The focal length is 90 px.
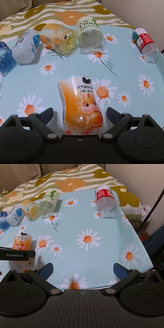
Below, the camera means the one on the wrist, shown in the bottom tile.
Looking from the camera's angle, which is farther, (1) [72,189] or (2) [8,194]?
(2) [8,194]

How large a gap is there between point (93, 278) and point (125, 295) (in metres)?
0.16

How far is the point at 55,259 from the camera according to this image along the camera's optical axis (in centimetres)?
23.8

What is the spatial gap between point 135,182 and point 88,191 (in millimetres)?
635

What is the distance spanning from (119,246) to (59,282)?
176 millimetres

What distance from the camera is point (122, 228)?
0.752ft

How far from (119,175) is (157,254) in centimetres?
101.7

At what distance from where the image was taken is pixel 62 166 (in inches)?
40.79

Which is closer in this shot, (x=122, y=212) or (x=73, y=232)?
(x=122, y=212)

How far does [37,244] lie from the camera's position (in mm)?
267

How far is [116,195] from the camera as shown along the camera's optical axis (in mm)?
288

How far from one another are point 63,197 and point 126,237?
1.027 feet

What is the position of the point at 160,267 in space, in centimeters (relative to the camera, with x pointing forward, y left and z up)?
(29.9, -34.6, -10.3)

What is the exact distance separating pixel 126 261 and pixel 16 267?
1.009 feet

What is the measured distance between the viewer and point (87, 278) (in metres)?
0.21

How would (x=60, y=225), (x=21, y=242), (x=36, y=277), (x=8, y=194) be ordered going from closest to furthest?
(x=36, y=277)
(x=21, y=242)
(x=60, y=225)
(x=8, y=194)

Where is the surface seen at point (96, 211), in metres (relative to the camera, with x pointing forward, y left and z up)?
(0.302, -0.051, 0.116)

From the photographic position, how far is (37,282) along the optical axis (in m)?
0.07

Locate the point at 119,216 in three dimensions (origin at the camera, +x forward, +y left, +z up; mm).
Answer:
(237, -106, 81)

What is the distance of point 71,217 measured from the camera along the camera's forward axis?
0.989 feet

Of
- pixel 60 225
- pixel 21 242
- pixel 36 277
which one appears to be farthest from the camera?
pixel 60 225

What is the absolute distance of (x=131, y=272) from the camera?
0.08 metres

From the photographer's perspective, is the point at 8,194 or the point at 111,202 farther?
the point at 8,194
